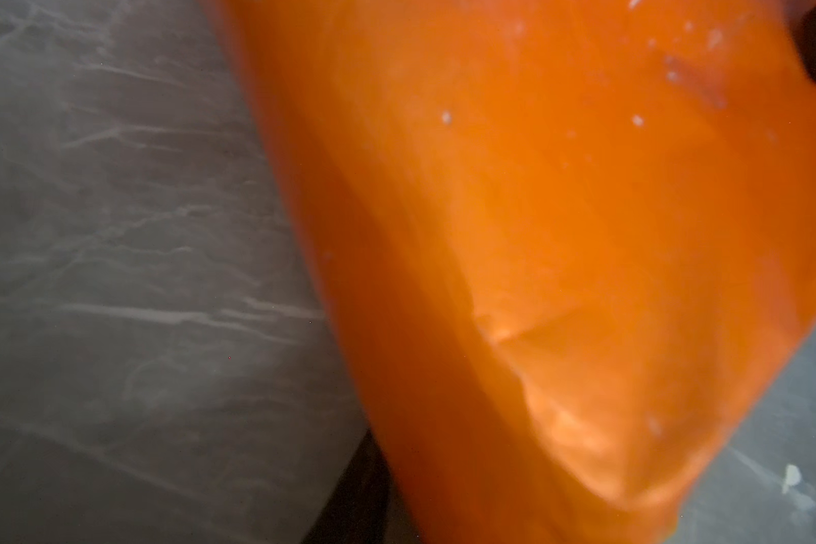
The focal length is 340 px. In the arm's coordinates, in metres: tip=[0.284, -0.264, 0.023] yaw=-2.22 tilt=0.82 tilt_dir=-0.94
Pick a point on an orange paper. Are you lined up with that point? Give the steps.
Orange paper: at (590, 204)
Going straight down, the gripper lands at: (427, 429)
Offset right in the image: about 0.008 m
Offset up in the image: about 0.041 m
Image right, in the arm's axes = (cos(yaw), sin(yaw)) = (cos(-2.22), sin(-2.22)) = (-0.605, -0.797)
Image up, in the arm's axes = (-sin(yaw), cos(yaw)) = (0.797, -0.605)
Move = offset right * image right + offset up * image up = 0.008 * (-0.605, -0.797) + 0.041 * (0.797, -0.605) = (0.028, -0.031) m
Goal = tip + move = (0.284, -0.264) + (0.028, -0.031) = (0.312, -0.295) m
Length of the move = sqrt(0.028^2 + (-0.031)^2) = 0.042 m
Lined up (within 0.02 m)? 0.042 >= 0.02, so no
